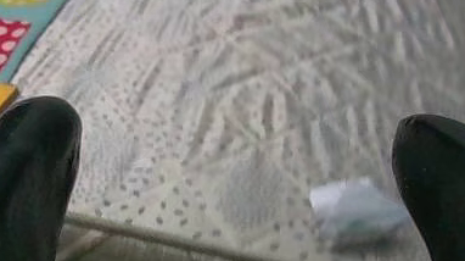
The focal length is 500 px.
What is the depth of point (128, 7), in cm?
74.2
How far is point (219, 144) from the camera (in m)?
0.543
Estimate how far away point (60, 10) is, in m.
0.720
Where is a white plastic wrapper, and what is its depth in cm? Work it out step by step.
Location: (354, 215)
Edge pixels: (319, 221), (393, 202)
Apparent size = sqrt((393 - 319)^2 + (221 - 202)^2) = 76 px
Physical size ≈ 7.0 cm
Distance from the camera = focal length * physical size / apparent size = 500 * 7.0 / 76 = 46.1 cm
